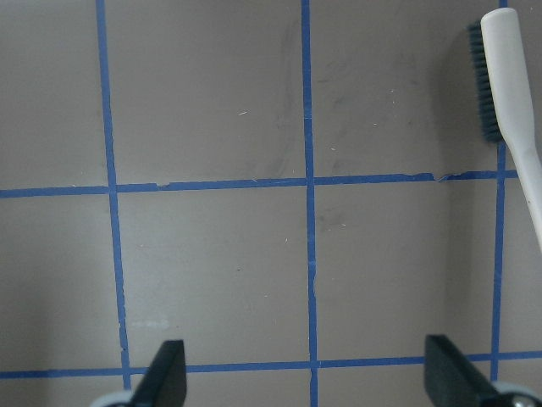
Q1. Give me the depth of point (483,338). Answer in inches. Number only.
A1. 20.0

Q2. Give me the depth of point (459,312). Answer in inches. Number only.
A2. 19.8

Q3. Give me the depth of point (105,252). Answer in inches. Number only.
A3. 19.3

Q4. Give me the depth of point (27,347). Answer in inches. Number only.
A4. 19.9

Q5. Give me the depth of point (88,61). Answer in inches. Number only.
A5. 18.3

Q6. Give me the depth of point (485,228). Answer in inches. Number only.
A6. 19.3

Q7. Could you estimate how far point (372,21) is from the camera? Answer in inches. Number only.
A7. 18.1

